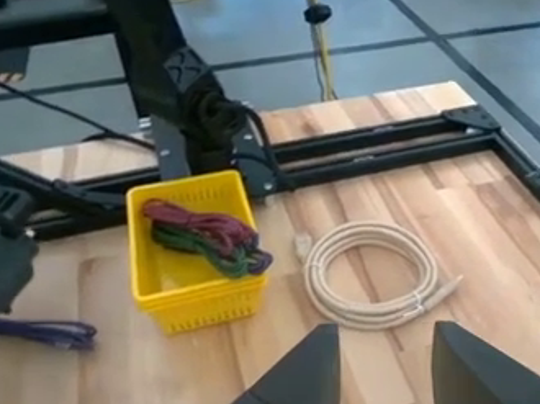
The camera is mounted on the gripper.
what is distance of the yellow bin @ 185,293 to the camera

Approx. 17.4 inches

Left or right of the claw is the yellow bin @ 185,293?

Left

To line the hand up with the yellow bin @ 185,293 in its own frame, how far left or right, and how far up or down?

Left: 5.5 inches, down: 5.1 inches

